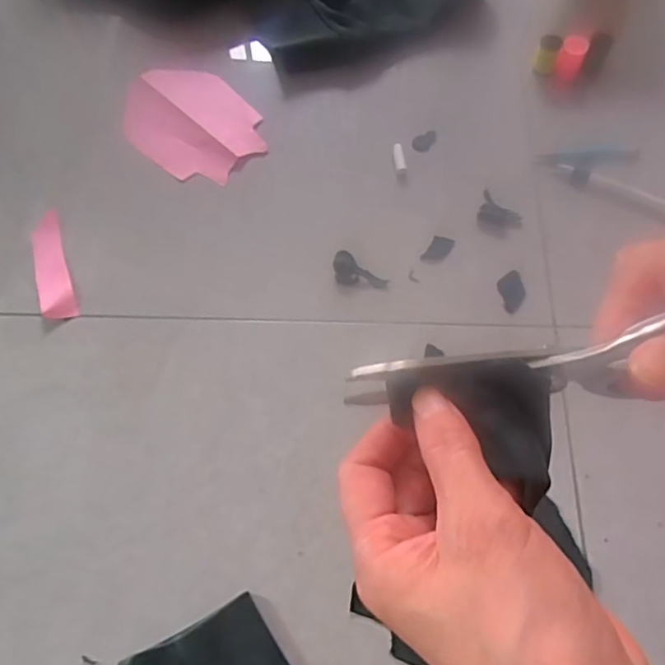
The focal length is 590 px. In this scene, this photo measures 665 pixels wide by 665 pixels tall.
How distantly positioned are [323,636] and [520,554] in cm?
24.8

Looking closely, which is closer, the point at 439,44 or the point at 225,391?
the point at 225,391

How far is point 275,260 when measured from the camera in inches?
19.16

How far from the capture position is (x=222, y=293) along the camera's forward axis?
47.5 cm

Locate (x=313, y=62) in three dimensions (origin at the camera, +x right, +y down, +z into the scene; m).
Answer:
(-0.018, -0.256, 0.555)

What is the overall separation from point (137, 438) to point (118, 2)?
0.44 metres

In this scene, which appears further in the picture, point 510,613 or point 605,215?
point 605,215

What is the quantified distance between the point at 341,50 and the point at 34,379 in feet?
1.31

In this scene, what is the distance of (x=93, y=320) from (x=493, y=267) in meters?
0.32

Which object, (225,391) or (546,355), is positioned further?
(225,391)

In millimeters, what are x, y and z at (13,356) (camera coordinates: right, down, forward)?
(-246, 19, 451)

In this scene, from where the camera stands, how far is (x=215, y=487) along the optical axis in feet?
1.36

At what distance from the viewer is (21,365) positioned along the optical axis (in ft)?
1.47

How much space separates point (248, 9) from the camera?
1.862 ft

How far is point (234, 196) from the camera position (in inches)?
20.05

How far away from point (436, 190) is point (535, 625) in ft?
1.34

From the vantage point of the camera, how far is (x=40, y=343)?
17.91 inches

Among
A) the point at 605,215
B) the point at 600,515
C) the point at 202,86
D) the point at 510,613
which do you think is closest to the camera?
the point at 510,613

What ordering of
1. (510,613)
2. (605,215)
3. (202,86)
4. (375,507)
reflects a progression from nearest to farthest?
(510,613)
(375,507)
(605,215)
(202,86)

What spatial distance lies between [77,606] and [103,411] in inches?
5.14

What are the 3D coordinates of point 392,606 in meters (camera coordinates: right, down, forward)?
(0.019, 0.087, 0.187)

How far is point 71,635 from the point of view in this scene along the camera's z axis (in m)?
0.38

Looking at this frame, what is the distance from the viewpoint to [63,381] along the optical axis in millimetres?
443
